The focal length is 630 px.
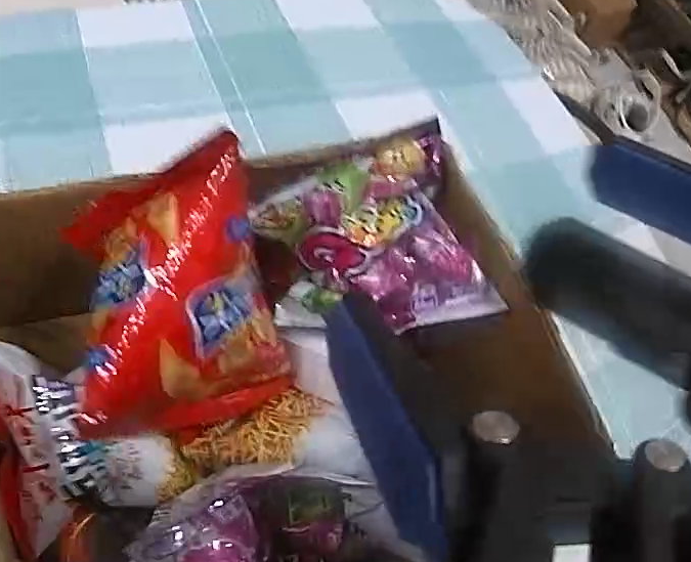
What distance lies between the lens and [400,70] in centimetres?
46.3

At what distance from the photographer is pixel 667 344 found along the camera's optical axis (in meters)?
0.133

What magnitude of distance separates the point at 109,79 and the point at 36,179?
94 mm

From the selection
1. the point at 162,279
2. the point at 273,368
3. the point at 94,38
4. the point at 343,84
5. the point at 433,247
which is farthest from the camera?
the point at 343,84

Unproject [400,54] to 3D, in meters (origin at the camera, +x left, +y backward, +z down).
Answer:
(-0.048, -0.472, -0.172)

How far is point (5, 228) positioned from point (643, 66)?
155.6 centimetres

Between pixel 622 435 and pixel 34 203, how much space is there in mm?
354

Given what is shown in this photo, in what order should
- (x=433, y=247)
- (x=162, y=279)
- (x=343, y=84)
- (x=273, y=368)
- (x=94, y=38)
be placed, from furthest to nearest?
1. (x=343, y=84)
2. (x=94, y=38)
3. (x=433, y=247)
4. (x=273, y=368)
5. (x=162, y=279)

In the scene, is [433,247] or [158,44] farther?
[158,44]

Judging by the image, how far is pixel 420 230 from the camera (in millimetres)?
247

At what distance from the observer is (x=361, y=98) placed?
0.431m

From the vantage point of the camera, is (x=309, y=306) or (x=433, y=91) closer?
(x=309, y=306)

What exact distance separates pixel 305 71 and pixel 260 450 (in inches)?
11.74

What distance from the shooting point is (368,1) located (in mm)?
498

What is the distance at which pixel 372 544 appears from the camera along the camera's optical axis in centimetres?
19.7

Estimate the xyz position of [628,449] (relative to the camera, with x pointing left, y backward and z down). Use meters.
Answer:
(-0.182, -0.359, 0.112)

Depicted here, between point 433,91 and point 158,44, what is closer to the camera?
point 158,44

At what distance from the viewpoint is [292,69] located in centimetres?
42.4

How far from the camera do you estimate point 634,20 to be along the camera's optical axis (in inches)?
54.58

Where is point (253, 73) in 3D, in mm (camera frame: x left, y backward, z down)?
(60, -409, -140)

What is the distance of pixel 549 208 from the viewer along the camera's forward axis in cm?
43.7

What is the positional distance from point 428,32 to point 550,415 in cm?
36.0

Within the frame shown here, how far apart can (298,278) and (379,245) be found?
33mm
